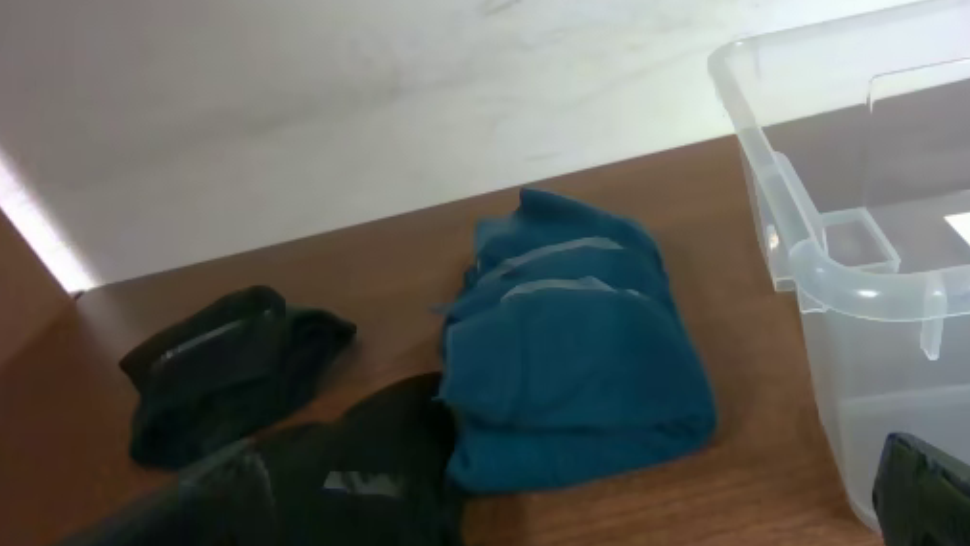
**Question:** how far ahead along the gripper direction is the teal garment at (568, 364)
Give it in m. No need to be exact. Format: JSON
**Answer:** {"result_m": 0.16}

